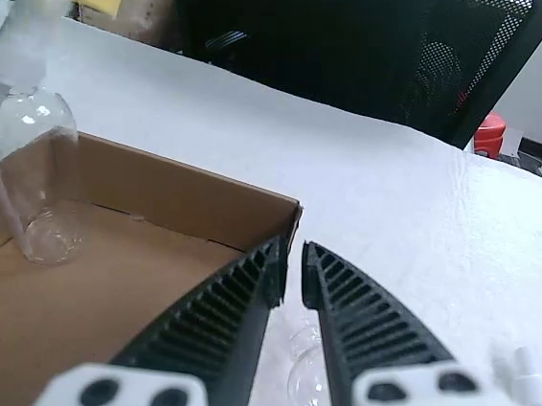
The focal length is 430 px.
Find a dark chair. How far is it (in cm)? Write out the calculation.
Location: (384, 41)
Opposite edges: (185, 51), (533, 51)
Size in the image = 533 - 185 = 348 px
Real size ≈ 48.9 cm
Distance = focal length * real size / size in the image = 430 * 48.9 / 348 = 60.4 cm
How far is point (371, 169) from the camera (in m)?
0.39
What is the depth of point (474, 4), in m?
0.47
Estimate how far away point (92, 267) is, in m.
0.25
